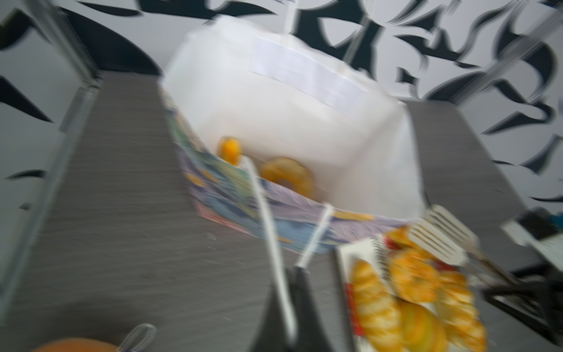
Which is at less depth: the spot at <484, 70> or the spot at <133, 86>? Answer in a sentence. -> The spot at <133, 86> is closest.
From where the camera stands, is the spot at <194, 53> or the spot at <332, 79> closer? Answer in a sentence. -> The spot at <194, 53> is the nearer one.
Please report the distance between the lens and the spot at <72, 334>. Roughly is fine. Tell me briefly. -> Roughly 10 in.
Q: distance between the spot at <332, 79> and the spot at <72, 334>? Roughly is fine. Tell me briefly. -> roughly 18 in
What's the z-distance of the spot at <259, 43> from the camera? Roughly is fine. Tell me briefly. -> Approximately 9 in.
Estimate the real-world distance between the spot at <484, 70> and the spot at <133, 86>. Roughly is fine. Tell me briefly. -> Roughly 43 in.
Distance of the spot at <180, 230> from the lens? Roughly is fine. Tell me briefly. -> Approximately 13 in.
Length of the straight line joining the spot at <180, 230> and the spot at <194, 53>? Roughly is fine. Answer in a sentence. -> It's about 11 in.
